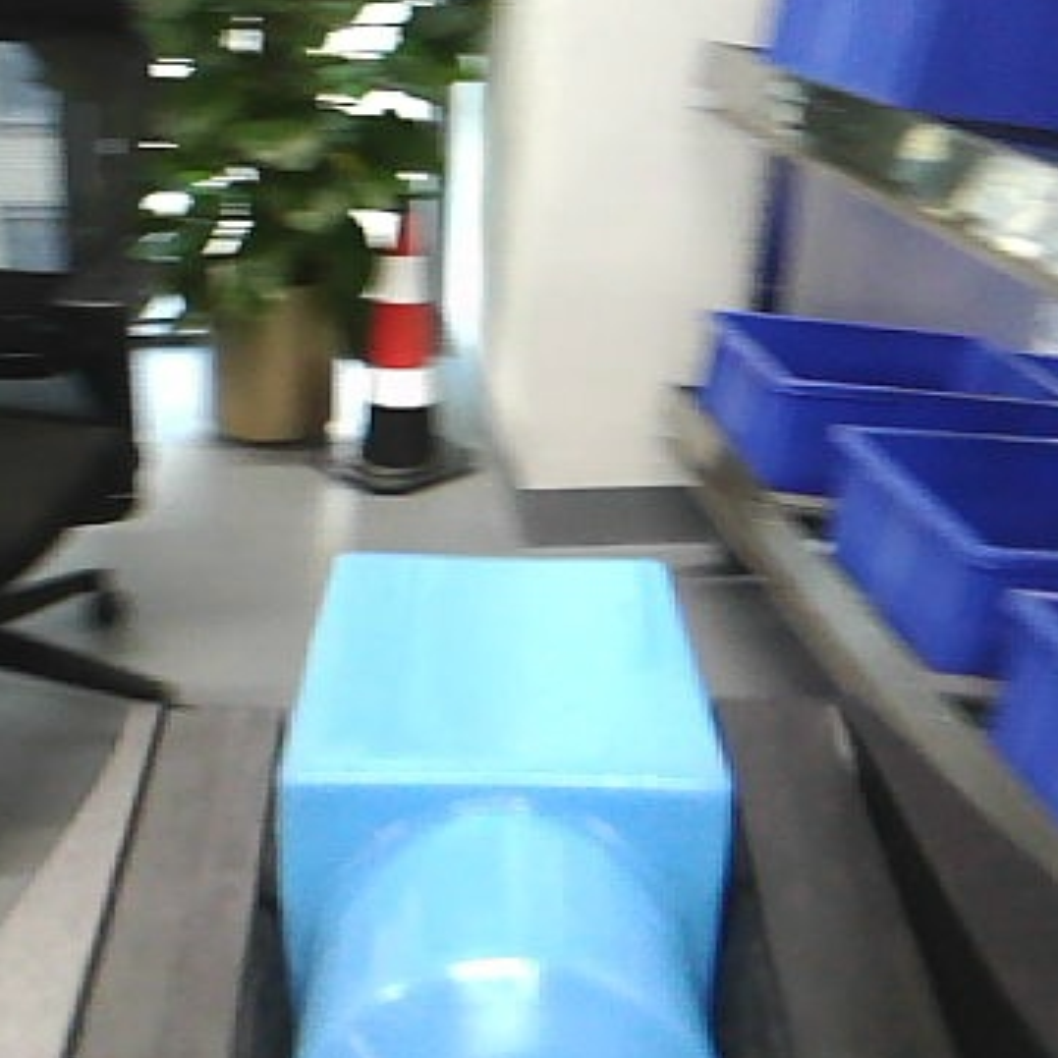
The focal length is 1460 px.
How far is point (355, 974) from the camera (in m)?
0.09
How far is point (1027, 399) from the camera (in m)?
2.11
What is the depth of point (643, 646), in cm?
11.1
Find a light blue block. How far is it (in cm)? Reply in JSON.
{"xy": [502, 779], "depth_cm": 9.5}
